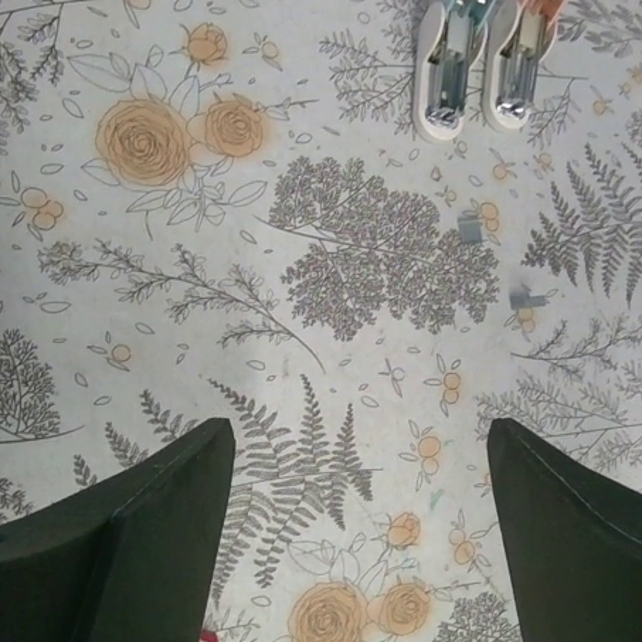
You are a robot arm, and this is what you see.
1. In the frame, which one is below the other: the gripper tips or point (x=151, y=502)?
point (x=151, y=502)
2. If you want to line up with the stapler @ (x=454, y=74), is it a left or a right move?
right
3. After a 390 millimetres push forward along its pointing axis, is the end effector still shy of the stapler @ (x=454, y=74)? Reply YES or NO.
NO
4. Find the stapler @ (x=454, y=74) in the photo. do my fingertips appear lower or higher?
lower
